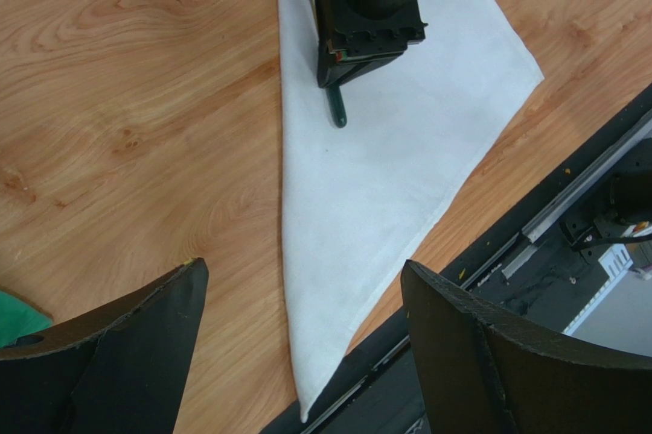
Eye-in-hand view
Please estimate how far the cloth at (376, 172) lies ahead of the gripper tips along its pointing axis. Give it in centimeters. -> ~21.1cm
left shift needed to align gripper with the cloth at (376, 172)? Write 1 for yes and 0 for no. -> 0
